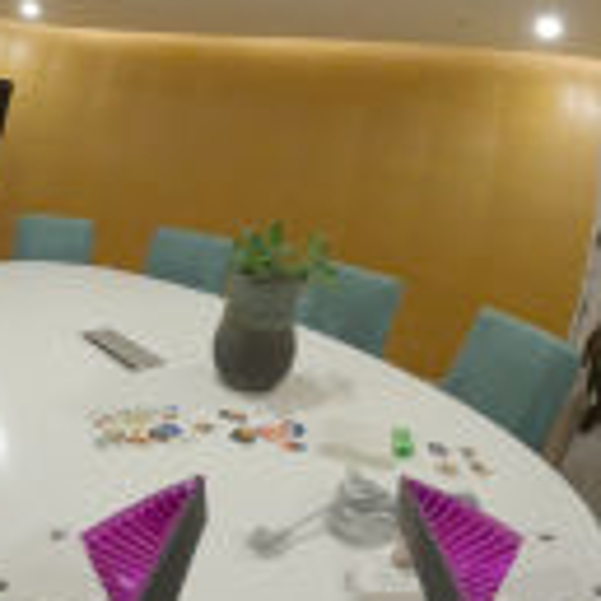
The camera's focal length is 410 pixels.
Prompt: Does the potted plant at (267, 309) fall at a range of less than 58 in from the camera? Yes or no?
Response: Yes

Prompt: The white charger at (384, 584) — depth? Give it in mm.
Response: 416 mm

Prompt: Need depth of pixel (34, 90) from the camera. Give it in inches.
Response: 101 in

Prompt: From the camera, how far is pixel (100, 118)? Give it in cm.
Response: 295 cm

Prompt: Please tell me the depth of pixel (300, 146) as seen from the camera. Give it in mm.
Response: 3258 mm

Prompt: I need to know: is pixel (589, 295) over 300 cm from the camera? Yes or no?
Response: No

